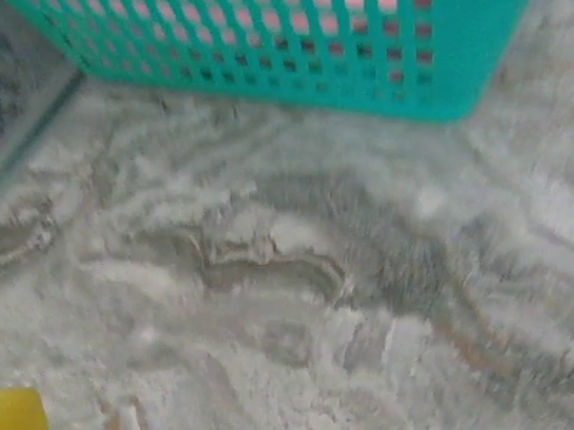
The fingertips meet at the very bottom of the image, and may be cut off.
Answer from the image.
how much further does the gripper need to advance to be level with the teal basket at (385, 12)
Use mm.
116 millimeters

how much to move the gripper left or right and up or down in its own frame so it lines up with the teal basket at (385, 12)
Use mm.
20 millimeters right, then 52 millimeters up

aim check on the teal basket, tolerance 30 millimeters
no

